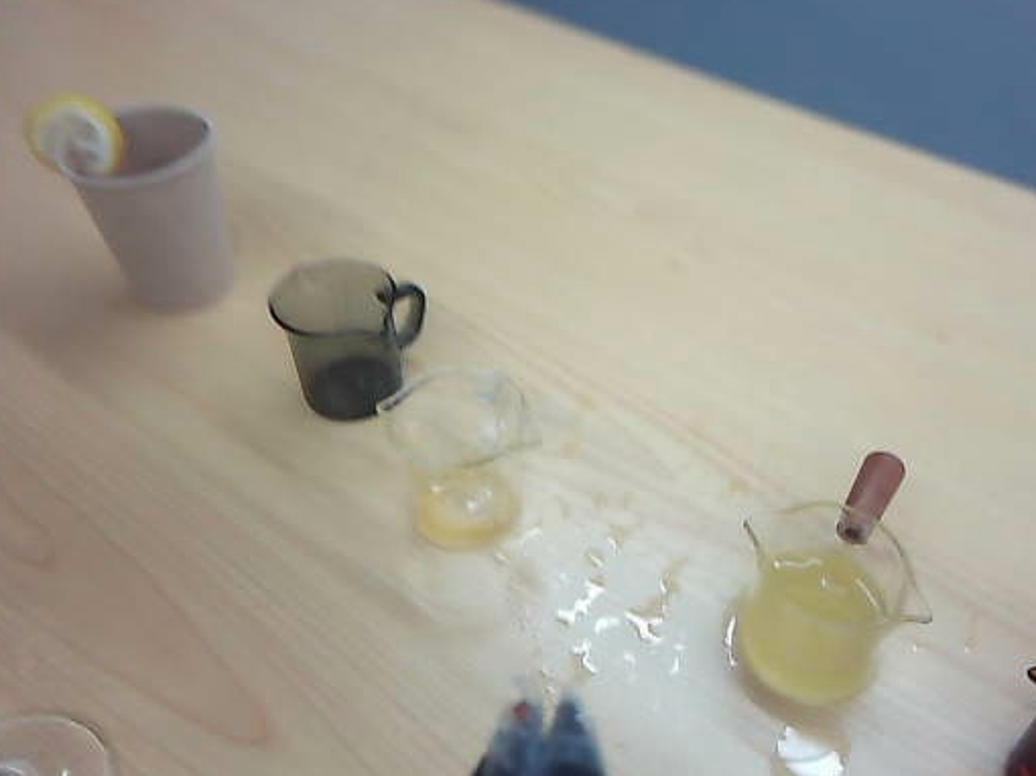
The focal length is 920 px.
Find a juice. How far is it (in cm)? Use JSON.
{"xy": [811, 624], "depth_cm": 36.4}
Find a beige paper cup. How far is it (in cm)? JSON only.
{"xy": [157, 210], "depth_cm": 46.8}
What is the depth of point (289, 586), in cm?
40.2
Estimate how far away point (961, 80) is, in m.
1.642
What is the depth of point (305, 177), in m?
0.628
